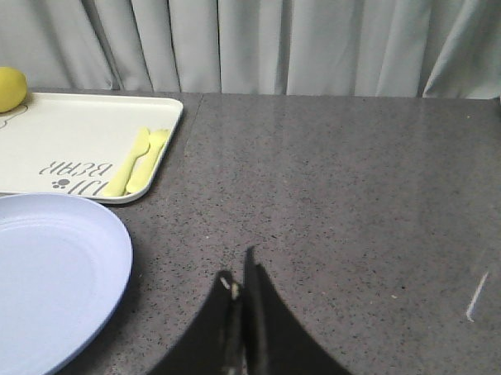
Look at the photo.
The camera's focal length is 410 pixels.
In the left-right direction, how far is the plate at (51,253) from the fingers?
=> left by 18.0 centimetres
How far in front of the end effector tip, along its axis, is the plate at (51,253)?
=> about 24.7 centimetres
